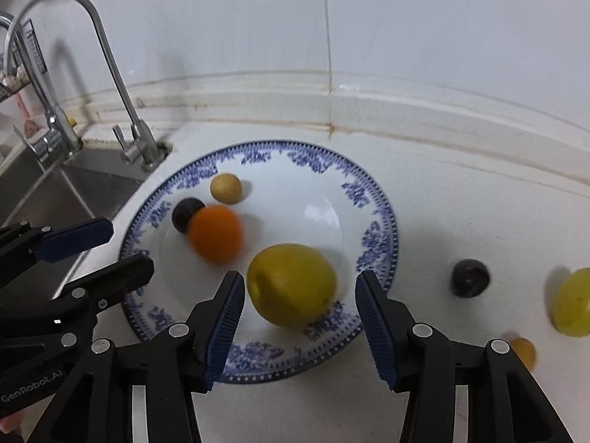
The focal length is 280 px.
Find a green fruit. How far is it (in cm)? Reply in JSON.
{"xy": [291, 281], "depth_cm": 13.6}
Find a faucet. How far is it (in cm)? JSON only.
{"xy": [143, 147], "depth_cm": 31.0}
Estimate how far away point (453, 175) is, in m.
0.242
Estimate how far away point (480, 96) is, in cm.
23.0
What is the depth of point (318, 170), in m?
0.248
